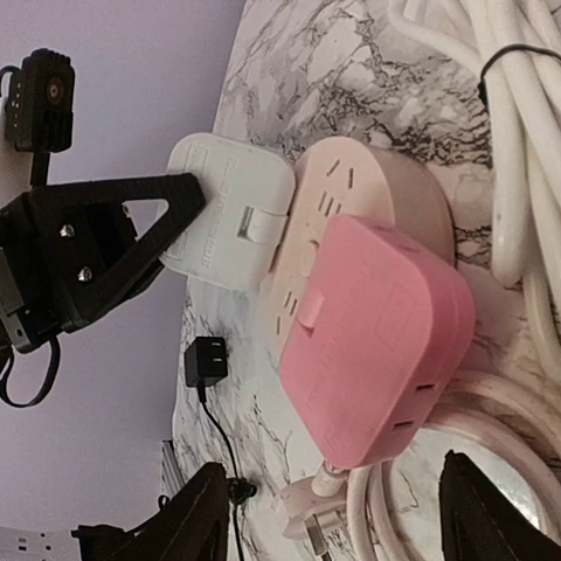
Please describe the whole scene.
A black robot gripper is at a white power adapter or outlet block beside a pale pink power strip on a marbled surface. A brighter pink block with slots sits on the strip, and bundled pale cables lie nearby. The background on the left is a plain pale lilac-grey surface.
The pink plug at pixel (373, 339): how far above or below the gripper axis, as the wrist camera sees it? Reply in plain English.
On the wrist cam picture, the pink plug at pixel (373, 339) is away from where the fingers aim, vertically, by 1.2 inches up.
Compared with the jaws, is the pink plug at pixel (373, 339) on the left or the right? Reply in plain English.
With respect to the fingers, the pink plug at pixel (373, 339) is located on the right.
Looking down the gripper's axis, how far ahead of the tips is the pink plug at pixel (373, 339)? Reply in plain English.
Only counting the approach direction, the pink plug at pixel (373, 339) is forward of the fingertip plane by 0.9 inches.
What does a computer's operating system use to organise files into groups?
Folders, also called directories
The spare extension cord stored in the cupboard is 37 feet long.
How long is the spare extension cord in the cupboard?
37 feet
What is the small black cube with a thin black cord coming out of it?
A power adapter
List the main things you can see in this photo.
Black gripper parts, a white block, a pink block, a pale pink power strip, a small black adapter, and several cables on a marbled surface.
